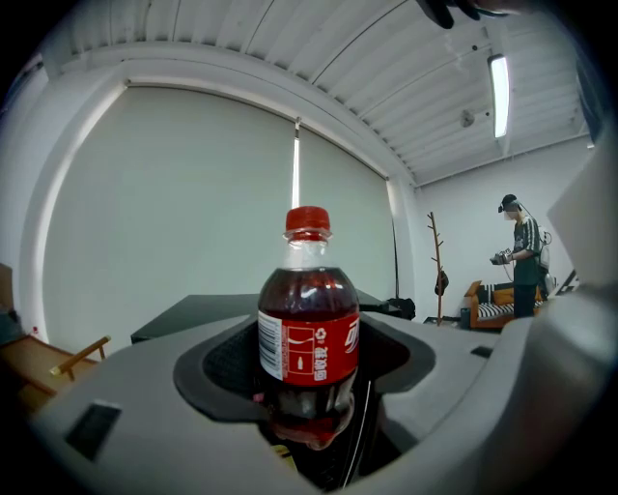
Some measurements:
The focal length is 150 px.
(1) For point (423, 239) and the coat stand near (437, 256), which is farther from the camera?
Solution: Point (423, 239)
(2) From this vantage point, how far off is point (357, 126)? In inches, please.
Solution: Around 58.2 in
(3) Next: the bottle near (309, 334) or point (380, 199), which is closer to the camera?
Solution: The bottle near (309, 334)
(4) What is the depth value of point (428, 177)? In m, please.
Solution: Around 2.438 m
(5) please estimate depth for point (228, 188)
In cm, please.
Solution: Around 84.3 cm
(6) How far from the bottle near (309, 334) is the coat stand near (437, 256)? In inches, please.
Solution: Around 81.5 in
